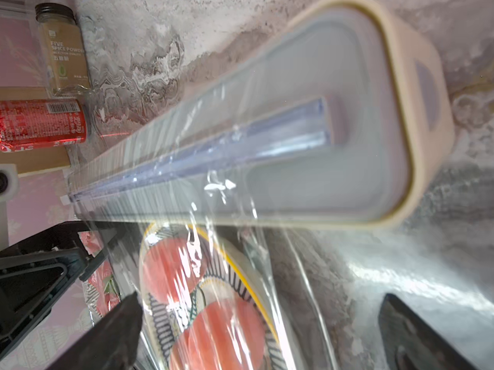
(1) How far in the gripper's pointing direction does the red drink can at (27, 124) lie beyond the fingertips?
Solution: Around 27.0 centimeters.
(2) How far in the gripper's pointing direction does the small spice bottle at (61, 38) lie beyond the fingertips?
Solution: Around 31.0 centimeters.
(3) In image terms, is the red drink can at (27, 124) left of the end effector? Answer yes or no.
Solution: Yes.
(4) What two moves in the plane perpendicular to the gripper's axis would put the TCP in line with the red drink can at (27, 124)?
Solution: 31.2 centimeters left, 2.7 centimeters down.
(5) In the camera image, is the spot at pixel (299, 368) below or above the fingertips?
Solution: Below.
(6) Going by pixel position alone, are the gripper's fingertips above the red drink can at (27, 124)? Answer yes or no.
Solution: No.
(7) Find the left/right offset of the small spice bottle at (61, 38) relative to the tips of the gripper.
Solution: 26.1 centimeters left.
